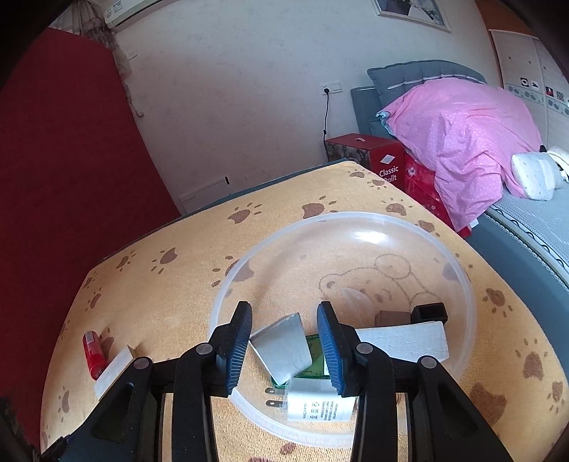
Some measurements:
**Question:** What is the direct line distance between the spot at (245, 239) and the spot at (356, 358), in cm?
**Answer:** 26.3 cm.

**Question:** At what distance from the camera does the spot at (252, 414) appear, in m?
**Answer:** 0.110 m.

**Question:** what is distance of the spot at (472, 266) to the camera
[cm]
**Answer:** 17.2 cm.

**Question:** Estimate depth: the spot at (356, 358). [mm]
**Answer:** 73 mm.

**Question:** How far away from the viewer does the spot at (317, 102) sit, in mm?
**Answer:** 1312 mm.

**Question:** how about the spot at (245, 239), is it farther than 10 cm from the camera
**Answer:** Yes.

